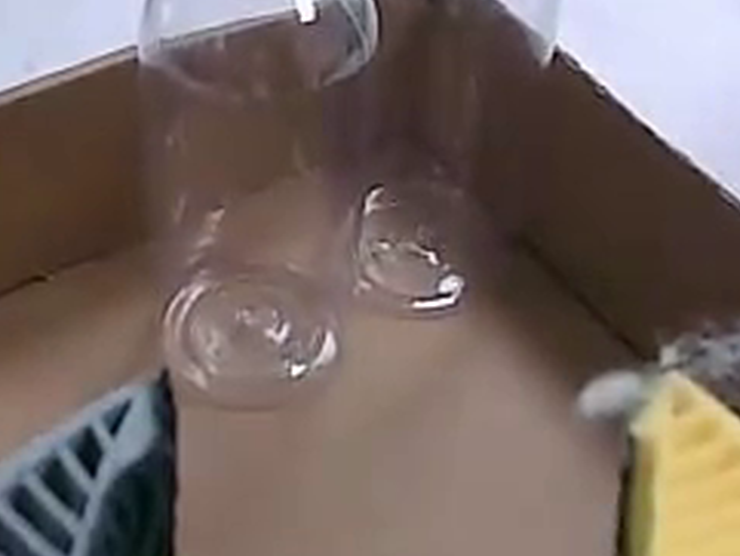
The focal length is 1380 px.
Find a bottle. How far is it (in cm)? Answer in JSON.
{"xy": [256, 44], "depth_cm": 23.9}
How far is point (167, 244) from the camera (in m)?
0.29
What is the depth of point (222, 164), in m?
0.25
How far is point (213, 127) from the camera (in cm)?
24.7
